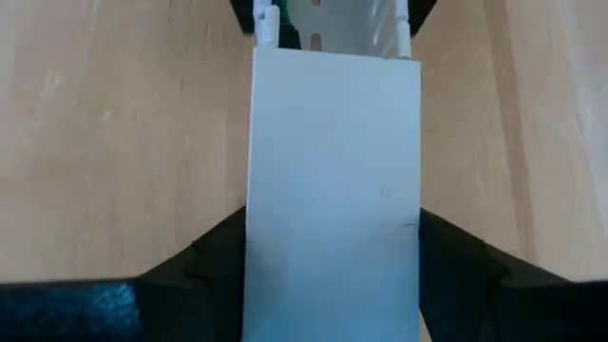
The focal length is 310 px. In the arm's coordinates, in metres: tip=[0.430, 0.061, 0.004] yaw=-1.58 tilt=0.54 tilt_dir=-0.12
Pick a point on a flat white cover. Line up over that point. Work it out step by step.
Flat white cover: at (334, 142)
Going straight down, the gripper lands at: (332, 225)
Gap right in the image ~ -0.003 m
Gap up in the image ~ 0.023 m
Image right, in the arm's axes = (cos(yaw), sin(yaw)) = (cos(-1.58), sin(-1.58)) = (-0.009, -1.000)
Image up, in the arm's axes = (-sin(yaw), cos(yaw)) = (1.000, -0.009)
Move = gap right * image right + gap up * image up = -0.003 * (-0.009, -1.000) + 0.023 * (1.000, -0.009) = (0.023, 0.003) m
New position = tip + move = (0.430, 0.061) + (0.023, 0.003) = (0.453, 0.064) m
Distance to move = sqrt(0.023**2 + 0.003**2) = 0.023 m
Lined up already (within 0.02 m)? 0.023 >= 0.02, so no
